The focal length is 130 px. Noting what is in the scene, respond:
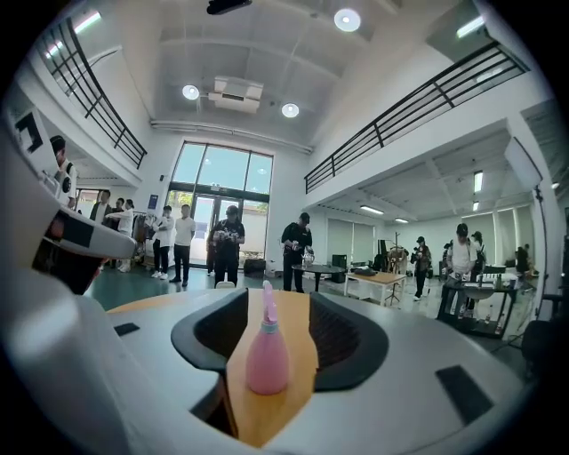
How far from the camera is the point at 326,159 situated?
294.4 centimetres

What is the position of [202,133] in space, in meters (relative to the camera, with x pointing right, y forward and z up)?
(-2.323, 3.042, 2.635)

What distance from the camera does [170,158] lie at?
2727 millimetres

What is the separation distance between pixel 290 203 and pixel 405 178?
2769mm

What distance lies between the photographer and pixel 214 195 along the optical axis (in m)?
3.284

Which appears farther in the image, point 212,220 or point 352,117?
point 212,220

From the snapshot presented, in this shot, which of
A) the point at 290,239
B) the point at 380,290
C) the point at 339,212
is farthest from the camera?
the point at 339,212

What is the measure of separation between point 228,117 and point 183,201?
2.712 meters

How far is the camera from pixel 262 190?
3.730 meters

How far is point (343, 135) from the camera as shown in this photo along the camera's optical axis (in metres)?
2.516

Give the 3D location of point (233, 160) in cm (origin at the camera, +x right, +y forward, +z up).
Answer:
(-146.0, 354.2, 190.4)

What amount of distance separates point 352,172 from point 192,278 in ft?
11.909

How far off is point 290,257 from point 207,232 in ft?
7.695

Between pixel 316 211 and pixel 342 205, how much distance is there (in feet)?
2.584

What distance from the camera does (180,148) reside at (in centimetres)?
288.0

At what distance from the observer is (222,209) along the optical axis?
3.336 metres

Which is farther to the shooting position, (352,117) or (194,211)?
(194,211)

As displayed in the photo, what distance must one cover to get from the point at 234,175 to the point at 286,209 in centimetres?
175.8

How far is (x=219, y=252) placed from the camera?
1574mm

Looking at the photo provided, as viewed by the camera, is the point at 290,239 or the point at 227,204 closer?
the point at 290,239

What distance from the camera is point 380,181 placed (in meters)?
2.129

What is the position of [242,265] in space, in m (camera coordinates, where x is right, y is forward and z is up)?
(-1.091, 3.378, -1.039)

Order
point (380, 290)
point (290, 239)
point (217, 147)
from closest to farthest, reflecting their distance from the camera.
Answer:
point (290, 239) < point (380, 290) < point (217, 147)
